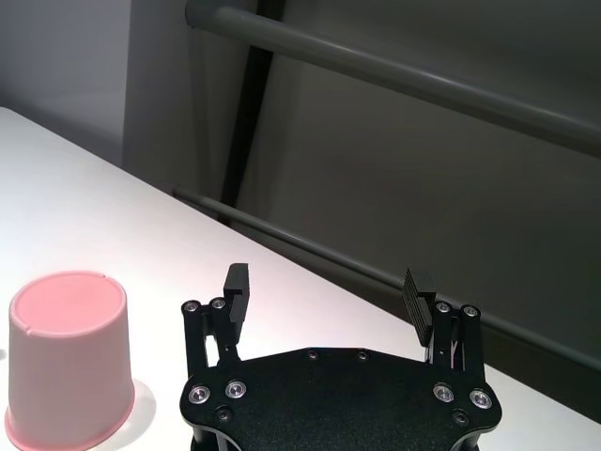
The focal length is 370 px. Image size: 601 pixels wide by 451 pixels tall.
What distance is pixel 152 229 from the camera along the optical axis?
0.416m

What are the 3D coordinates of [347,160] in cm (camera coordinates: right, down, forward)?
(10.2, -15.7, 83.6)

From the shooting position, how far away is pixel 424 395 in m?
0.107

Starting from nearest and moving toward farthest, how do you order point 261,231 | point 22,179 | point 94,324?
point 94,324, point 22,179, point 261,231

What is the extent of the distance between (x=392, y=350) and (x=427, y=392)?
258 millimetres

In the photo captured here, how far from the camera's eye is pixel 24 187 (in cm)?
42.0

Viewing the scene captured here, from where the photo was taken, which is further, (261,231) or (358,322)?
(261,231)

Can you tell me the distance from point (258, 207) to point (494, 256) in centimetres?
56.9

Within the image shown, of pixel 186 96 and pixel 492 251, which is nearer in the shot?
pixel 186 96

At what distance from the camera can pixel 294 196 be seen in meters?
0.915

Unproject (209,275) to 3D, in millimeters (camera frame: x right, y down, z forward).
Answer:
(-94, 47, 374)

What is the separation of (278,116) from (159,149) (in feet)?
0.986

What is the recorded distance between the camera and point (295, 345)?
0.323 metres

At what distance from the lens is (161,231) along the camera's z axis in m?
0.420

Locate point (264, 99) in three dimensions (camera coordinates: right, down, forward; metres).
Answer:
(-0.091, -0.310, 0.877)

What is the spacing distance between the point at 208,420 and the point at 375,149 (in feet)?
2.515

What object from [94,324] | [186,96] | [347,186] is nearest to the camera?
[94,324]

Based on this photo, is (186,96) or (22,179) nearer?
(22,179)

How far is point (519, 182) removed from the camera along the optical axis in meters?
0.734

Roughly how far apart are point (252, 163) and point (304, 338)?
67.3cm

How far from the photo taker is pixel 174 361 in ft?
0.898

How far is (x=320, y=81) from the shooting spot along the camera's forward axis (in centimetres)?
79.7

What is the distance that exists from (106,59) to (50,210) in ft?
0.905
